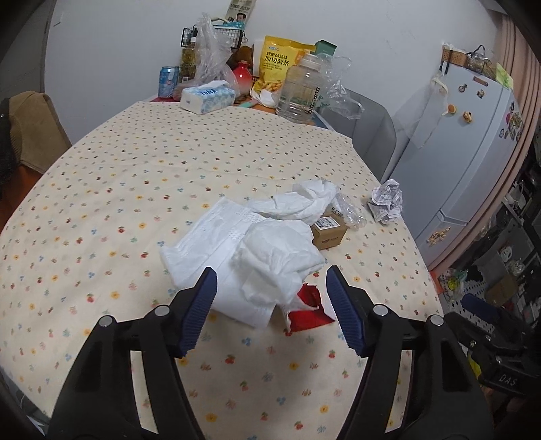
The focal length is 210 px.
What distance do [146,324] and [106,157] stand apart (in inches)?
13.44

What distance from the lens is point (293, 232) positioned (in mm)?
167

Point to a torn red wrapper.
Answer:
(309, 310)

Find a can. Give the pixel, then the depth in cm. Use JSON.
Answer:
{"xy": [167, 79], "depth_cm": 49.9}

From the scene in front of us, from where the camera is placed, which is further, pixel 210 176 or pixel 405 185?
pixel 405 185

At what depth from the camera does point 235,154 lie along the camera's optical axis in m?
0.353

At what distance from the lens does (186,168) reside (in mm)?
289

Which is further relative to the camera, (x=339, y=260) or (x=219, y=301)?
(x=339, y=260)

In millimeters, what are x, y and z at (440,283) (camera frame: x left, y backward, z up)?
(-1440, -1250, -557)

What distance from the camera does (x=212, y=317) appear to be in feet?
0.505

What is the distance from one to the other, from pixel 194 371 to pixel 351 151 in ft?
1.950

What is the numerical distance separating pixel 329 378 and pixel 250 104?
0.695m

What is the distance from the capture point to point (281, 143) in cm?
43.8

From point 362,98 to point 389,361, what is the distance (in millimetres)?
1203

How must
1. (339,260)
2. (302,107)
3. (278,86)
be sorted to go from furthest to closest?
(278,86)
(302,107)
(339,260)

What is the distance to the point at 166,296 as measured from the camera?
0.500 ft

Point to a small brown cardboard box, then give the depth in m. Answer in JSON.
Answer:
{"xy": [329, 232], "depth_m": 0.223}

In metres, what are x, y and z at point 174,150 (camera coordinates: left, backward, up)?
(0.166, -0.320, 0.116)

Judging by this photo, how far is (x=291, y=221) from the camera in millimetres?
187

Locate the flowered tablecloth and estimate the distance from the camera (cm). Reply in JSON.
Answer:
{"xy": [101, 189], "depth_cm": 21.3}

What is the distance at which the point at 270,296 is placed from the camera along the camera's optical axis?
4.73 inches

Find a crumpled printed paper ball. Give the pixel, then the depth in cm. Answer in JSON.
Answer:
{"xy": [387, 201], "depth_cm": 29.8}
